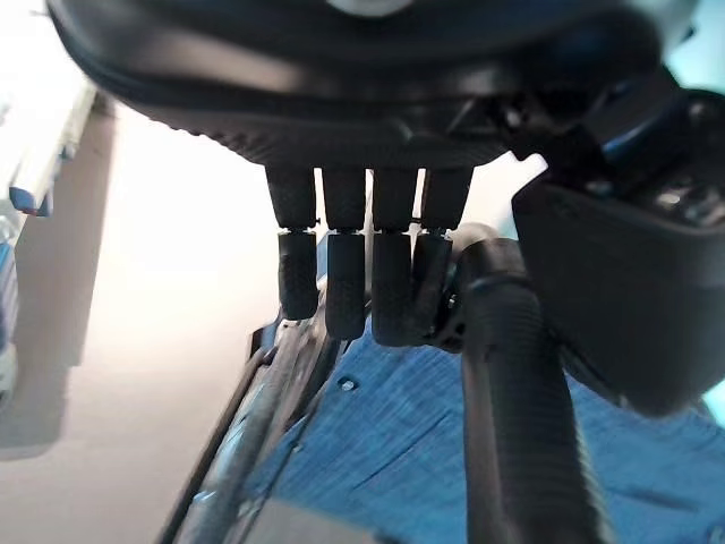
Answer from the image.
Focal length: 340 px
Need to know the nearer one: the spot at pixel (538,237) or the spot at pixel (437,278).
spot at pixel (538,237)

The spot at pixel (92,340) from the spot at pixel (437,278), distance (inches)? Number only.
28.0

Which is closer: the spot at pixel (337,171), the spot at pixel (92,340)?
spot at pixel (337,171)

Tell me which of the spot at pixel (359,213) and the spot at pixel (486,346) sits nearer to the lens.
spot at pixel (486,346)

